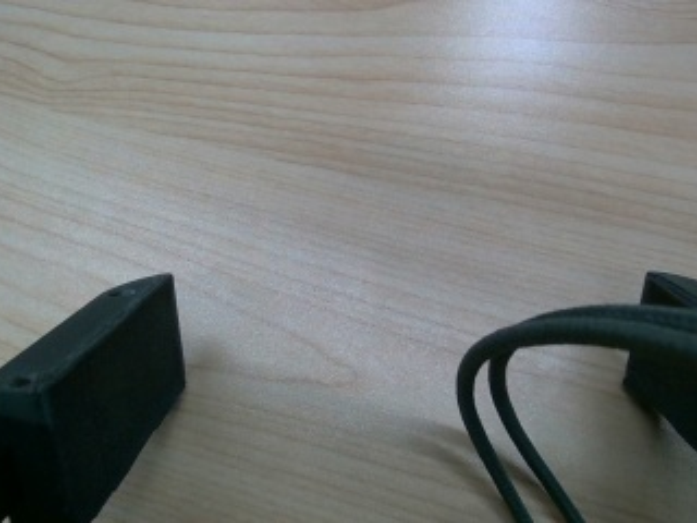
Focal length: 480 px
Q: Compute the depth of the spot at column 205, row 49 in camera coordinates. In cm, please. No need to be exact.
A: Somewhere near 17 cm.
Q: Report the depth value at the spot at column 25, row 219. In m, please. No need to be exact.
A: I'd estimate 0.15 m.
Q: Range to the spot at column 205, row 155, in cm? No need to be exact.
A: The depth is 15 cm.
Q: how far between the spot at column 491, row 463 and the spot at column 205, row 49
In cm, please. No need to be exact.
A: Somewhere around 16 cm.
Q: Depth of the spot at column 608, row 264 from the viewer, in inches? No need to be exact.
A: I'd say 5 in.
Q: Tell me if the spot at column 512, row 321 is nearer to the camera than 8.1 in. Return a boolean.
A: true
